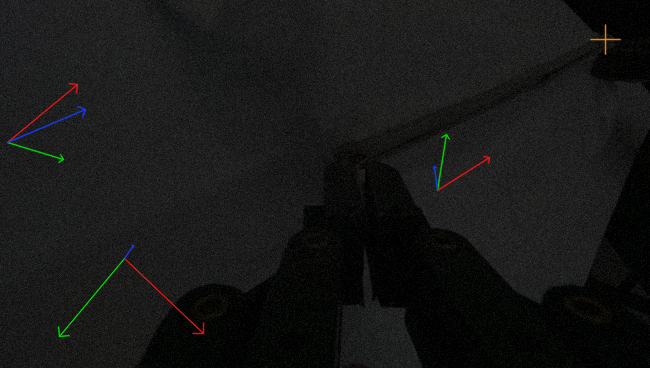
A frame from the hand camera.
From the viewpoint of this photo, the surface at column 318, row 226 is 9 centimeters away.
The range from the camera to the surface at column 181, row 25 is 15 centimeters.
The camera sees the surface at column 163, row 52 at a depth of 14 centimeters.
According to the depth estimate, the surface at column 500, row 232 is 19 centimeters from the camera.
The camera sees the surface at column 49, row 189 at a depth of 10 centimeters.
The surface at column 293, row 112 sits 16 centimeters from the camera.
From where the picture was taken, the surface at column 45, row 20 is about 13 centimeters away.
